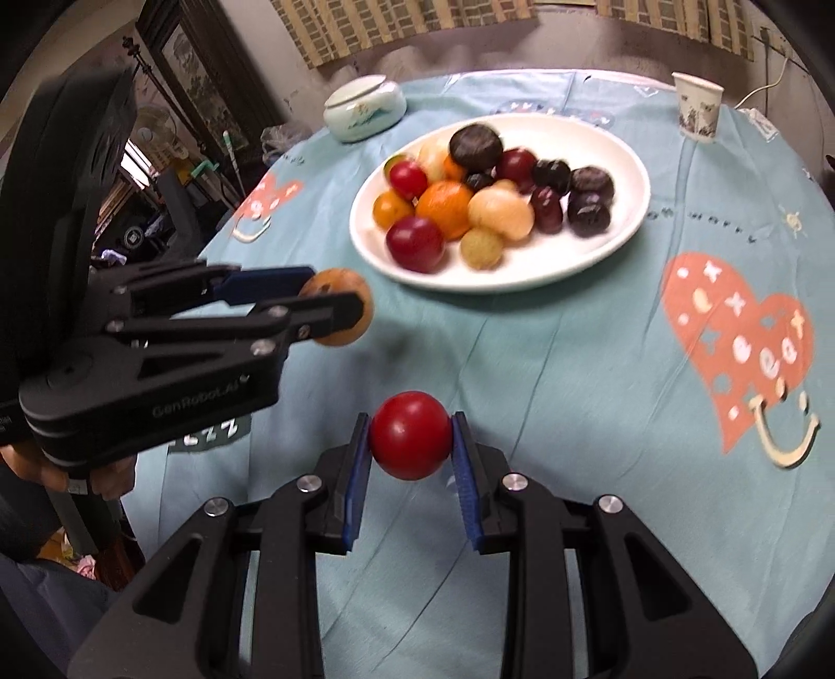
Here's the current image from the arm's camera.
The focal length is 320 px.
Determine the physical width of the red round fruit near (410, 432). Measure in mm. 29 mm
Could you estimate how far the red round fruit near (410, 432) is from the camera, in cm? 10.3 cm
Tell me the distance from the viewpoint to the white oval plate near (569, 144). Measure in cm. 24.2 cm
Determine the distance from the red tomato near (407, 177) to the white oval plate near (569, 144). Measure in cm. 17.2 cm
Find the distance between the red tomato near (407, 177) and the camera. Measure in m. 0.220 m
